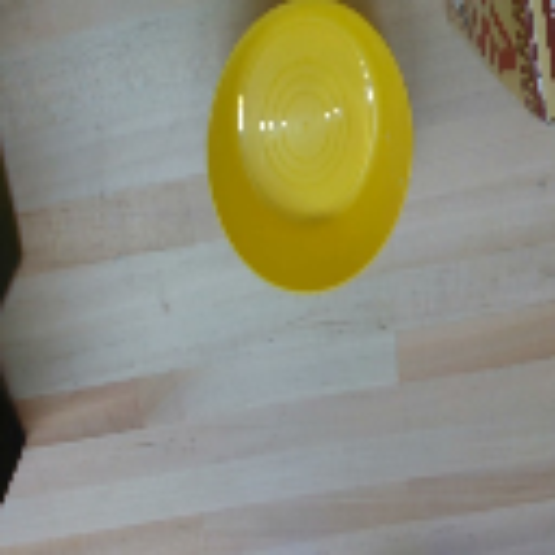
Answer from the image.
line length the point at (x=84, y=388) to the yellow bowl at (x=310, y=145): 0.225m
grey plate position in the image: not in frame
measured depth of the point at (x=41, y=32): 0.333m
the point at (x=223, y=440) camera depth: 0.434m
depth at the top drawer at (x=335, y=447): no top drawer visible
